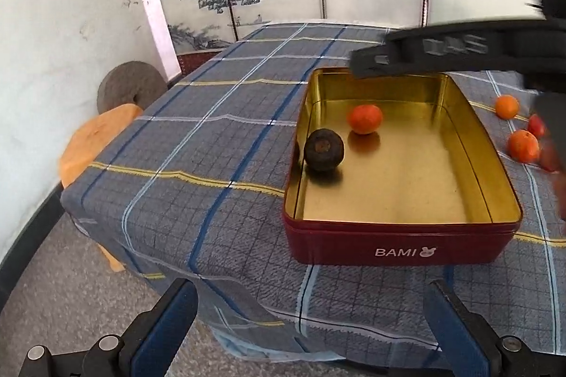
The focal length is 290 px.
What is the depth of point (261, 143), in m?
0.330
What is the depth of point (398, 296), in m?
0.195
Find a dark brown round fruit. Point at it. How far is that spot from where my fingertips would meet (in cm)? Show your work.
Where the fingertips would meet: at (308, 274), depth ≈ 13.1 cm
Dark brown round fruit: at (325, 148), depth ≈ 26.7 cm
Forward = object depth − fingertip depth = 26.7 − 13.1 = 13.6 cm
Right of the fingertips ≈ 1.5 cm
Down from the fingertips ≈ -8.1 cm
Total distance = √(forward² + right² + down²) = √(13.6² + 1.5² + (-8.1)²) = 15.9 cm
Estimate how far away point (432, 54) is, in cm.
10.2
